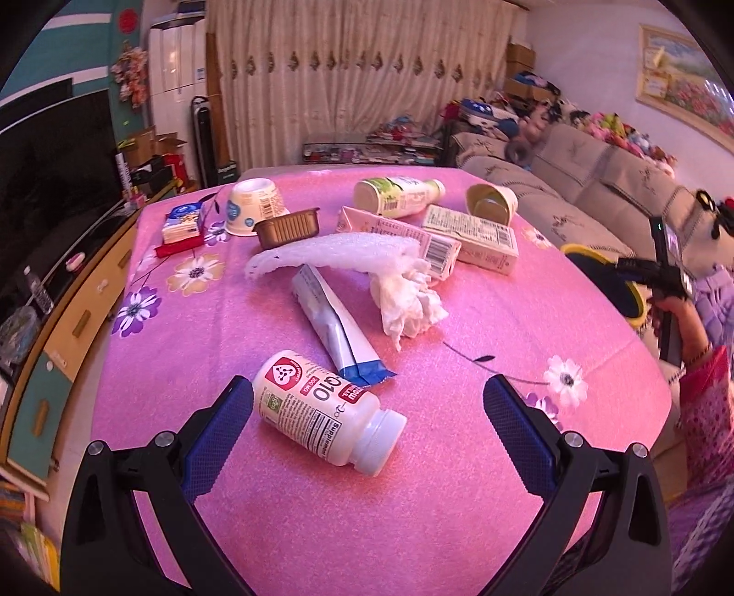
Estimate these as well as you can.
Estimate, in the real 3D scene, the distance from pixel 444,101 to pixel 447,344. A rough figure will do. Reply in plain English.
The distance is about 2930 mm.
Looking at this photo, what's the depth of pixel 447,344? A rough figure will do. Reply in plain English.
Close to 235 mm.
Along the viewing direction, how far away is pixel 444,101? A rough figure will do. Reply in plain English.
Roughly 2210 mm from the viewpoint.
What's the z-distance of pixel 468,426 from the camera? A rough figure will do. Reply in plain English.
The depth is 181 mm.
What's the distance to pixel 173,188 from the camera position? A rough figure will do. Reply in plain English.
1592 mm or so.
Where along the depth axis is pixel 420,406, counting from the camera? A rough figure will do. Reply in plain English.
Roughly 193 mm from the viewpoint.
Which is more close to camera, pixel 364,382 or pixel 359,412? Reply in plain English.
The nearer one is pixel 359,412.
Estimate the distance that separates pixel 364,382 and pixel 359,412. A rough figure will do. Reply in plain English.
Straight line: 51 mm.
